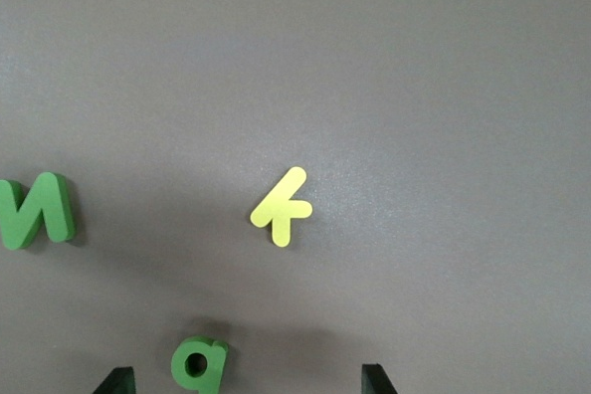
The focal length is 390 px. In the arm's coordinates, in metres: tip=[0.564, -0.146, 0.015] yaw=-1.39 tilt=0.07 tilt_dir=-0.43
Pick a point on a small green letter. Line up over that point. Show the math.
Small green letter: pixel (198, 360)
Going straight down, the gripper lands at: (250, 354)
Gap right in the picture ~ -0.025 m
Gap up in the picture ~ -0.004 m
Picture right, in the arm's axes = (cos(yaw), sin(yaw)) = (cos(-1.39), sin(-1.39)) = (0.180, -0.984)
Picture up, in the arm's axes = (-sin(yaw), cos(yaw)) = (0.984, 0.180)
Move = gap right * picture right + gap up * picture up = -0.025 * (0.180, -0.984) + (-0.004) * (0.984, 0.180) = (-0.008, 0.024) m
Target = tip + move = (0.564, -0.146) + (-0.008, 0.024) = (0.556, -0.122) m
Length of the move = sqrt((-0.008)**2 + 0.024**2) = 0.025 m
Lined up to begin with (within 0.02 m)? 0.025 >= 0.02, so no
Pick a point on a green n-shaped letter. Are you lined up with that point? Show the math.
Green n-shaped letter: pixel (21, 215)
Going straight down, the gripper lands at: (250, 354)
Gap right in the picture ~ -0.099 m
Gap up in the picture ~ 0.068 m
Picture right, in the arm's axes = (cos(yaw), sin(yaw)) = (cos(-1.39), sin(-1.39)) = (0.180, -0.984)
Picture up, in the arm's axes = (-sin(yaw), cos(yaw)) = (0.984, 0.180)
Move = gap right * picture right + gap up * picture up = -0.099 * (0.180, -0.984) + 0.068 * (0.984, 0.180) = (0.049, 0.110) m
Target = tip + move = (0.564, -0.146) + (0.049, 0.110) = (0.613, -0.036) m
Length of the move = sqrt(0.049**2 + 0.110**2) = 0.120 m
Lined up (within 0.02 m)? 0.120 >= 0.02, so no
